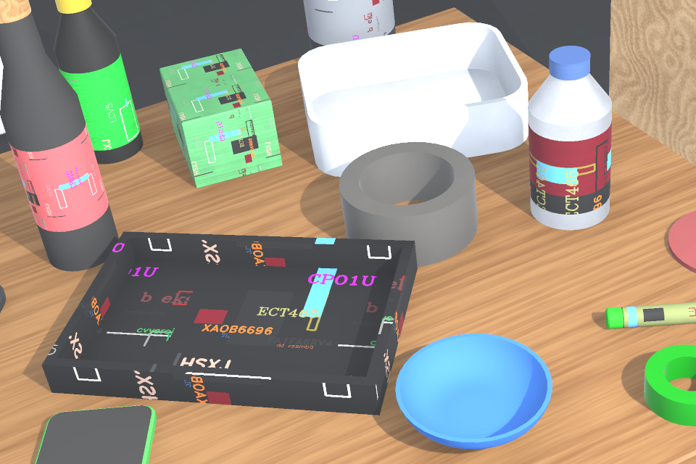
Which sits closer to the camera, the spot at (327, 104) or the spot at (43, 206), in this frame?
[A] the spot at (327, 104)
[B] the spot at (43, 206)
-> [B]
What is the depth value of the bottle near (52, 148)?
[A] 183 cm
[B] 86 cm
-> [B]
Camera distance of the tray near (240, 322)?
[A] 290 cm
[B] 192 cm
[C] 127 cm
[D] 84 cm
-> [D]
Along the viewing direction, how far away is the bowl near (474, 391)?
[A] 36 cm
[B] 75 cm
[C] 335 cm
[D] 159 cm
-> [B]
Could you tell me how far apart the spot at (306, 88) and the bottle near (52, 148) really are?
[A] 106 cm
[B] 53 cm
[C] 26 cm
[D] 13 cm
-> [C]
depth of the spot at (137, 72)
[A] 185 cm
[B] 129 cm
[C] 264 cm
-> [C]
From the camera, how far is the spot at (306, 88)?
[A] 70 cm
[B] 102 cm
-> [B]
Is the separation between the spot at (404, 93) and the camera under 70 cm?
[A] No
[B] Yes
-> [A]
